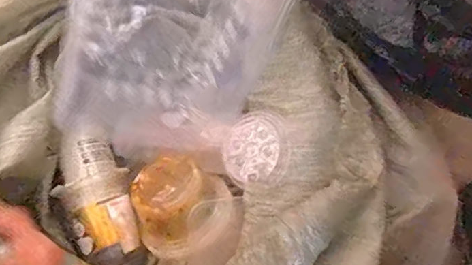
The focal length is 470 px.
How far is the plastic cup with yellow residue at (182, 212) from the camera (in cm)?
51.8
